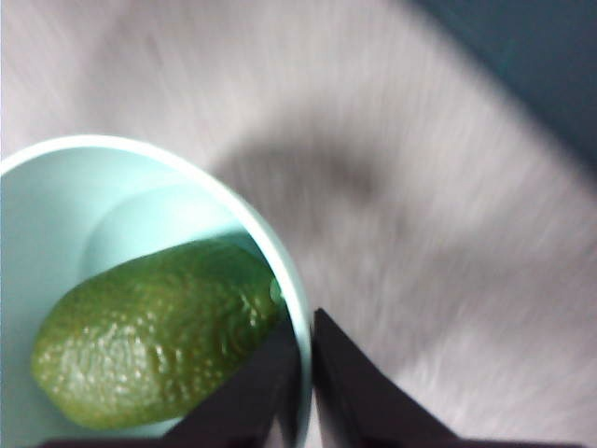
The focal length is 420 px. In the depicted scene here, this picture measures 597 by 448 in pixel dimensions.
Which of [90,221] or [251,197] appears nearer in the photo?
[90,221]

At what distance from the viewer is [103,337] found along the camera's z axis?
11.3 cm

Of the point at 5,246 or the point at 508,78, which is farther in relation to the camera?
the point at 508,78

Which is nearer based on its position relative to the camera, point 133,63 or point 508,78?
point 508,78

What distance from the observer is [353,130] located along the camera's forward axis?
6.82 inches

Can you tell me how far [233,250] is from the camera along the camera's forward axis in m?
0.133

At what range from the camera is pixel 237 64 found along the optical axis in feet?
0.598

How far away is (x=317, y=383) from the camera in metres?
0.105

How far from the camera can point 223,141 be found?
0.611 feet

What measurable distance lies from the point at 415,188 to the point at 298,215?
50 mm

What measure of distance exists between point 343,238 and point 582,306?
93 mm

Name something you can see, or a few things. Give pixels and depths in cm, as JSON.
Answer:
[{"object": "bowl", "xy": [94, 215], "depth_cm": 15.2}]

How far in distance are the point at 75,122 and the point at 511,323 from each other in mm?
212

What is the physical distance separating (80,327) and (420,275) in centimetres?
12.1

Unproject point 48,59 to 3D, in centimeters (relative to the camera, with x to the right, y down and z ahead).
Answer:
(-12.4, -7.9, 20.3)

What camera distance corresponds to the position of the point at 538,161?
0.521 feet

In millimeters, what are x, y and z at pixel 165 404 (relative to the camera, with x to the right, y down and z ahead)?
(-37, 48, 113)

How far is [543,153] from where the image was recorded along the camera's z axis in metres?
0.158
